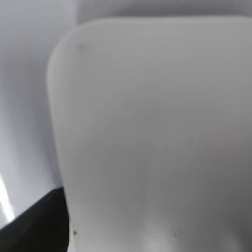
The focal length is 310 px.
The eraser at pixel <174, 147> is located 1.7 in from the end effector's fingertips.
